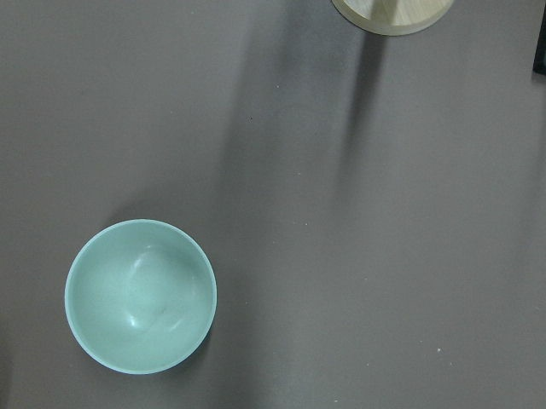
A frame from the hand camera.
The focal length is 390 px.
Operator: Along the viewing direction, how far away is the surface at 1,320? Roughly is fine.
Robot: 40 centimeters
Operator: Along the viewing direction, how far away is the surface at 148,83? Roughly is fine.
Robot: 42 centimeters
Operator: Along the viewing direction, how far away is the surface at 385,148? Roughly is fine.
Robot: 41 centimeters
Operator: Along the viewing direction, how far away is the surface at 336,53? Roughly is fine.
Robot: 42 centimeters
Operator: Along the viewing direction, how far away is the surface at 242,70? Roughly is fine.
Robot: 42 centimeters
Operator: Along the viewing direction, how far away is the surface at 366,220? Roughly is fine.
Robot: 41 centimeters
